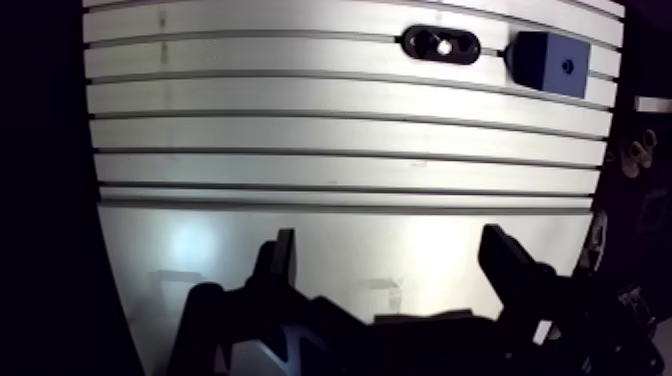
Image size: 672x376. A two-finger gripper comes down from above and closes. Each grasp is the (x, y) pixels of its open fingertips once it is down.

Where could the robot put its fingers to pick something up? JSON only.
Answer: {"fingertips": [[442, 69], [449, 23]]}

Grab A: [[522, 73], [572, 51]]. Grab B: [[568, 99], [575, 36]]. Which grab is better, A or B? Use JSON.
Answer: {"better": "B", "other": "finger_hits_object"}

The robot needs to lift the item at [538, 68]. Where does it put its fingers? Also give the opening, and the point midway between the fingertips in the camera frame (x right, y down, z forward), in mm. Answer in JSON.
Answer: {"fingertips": [[544, 95], [551, 29]], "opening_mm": 90, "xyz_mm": [293, -168, 412]}

